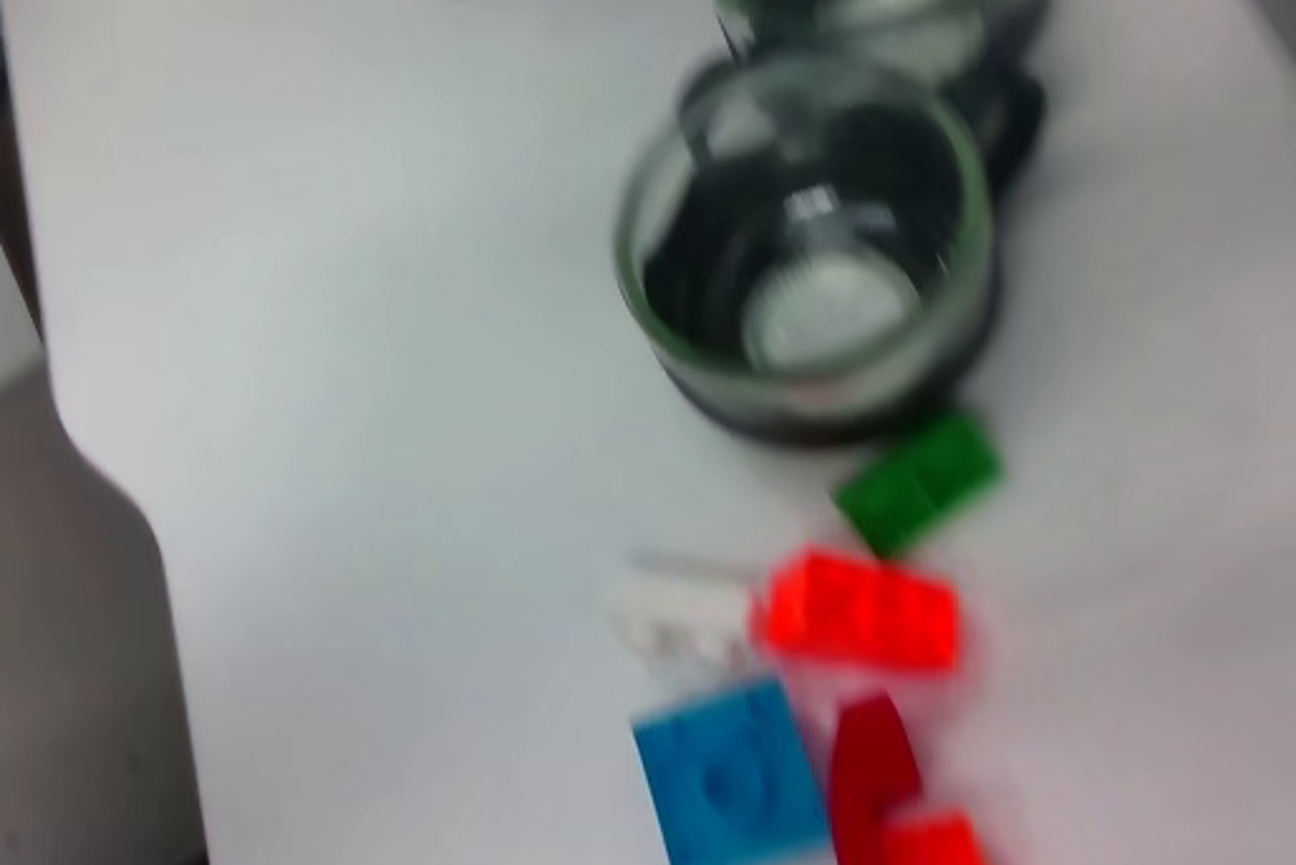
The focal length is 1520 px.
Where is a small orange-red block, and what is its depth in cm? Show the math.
Pixel: (833, 609)
Opposite edges: (770, 596), (960, 624)
Apparent size = √((960 - 770)² + (624 - 596)²) = 192 px
Real size ≈ 3.6 cm
Depth = focal length × real size / apparent size = 1520 × 3.6 / 192 = 28.5 cm
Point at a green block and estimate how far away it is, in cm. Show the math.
Pixel: (896, 503)
Opposite edges: (857, 529), (985, 439)
Apparent size = √((985 - 857)² + (529 - 439)²) = 156 px
Real size ≈ 3.1 cm
Depth = focal length × real size / apparent size = 1520 × 3.1 / 156 = 30.2 cm
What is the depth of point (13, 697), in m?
0.895
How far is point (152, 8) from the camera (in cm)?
48.0
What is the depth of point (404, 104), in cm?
42.3
